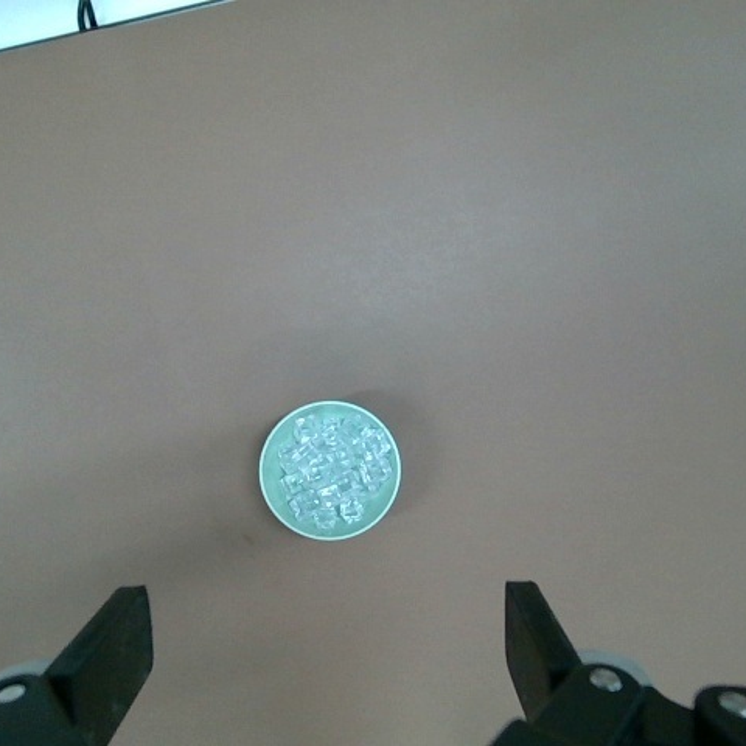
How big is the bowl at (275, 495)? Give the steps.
Real span ≈ 13.8 cm
Edge pixels: (258, 470), (401, 470)
Span in the image = 401 - 258 = 143 px
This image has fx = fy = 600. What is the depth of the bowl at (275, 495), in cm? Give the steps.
Depth = focal length · real span / span in the image = 600 · 13.8 / 143 = 57.9 cm
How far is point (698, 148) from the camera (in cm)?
62.6
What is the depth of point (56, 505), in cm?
61.2
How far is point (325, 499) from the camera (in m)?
0.591
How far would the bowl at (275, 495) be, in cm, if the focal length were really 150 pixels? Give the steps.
Depth = focal length · real span / span in the image = 150 · 13.8 / 143 = 14.5 cm
